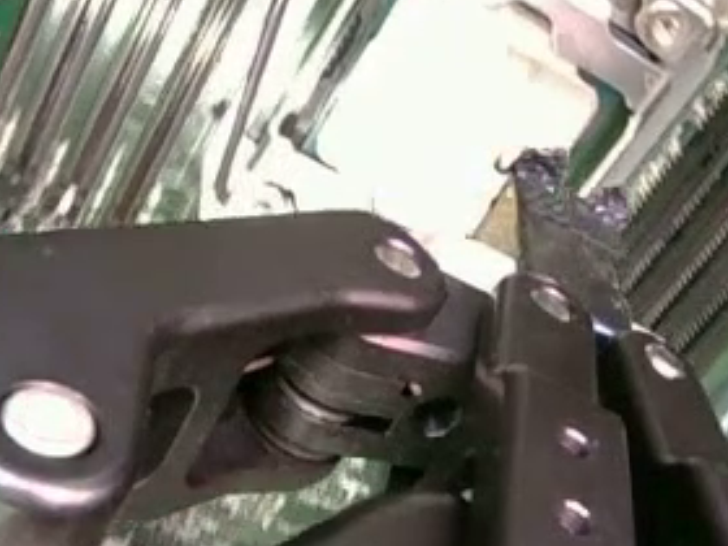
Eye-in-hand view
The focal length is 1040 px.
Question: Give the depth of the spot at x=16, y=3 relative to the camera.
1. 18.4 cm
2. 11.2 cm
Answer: 1

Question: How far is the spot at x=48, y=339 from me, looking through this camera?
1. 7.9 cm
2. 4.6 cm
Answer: 1

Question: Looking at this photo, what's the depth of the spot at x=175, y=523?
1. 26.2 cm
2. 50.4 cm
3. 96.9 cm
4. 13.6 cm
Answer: 1

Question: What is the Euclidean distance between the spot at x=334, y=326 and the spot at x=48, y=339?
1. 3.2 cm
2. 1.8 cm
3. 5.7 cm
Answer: 1

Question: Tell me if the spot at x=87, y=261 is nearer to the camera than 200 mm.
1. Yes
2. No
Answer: 1

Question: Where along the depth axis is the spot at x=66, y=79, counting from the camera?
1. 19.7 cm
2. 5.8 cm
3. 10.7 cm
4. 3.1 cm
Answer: 1

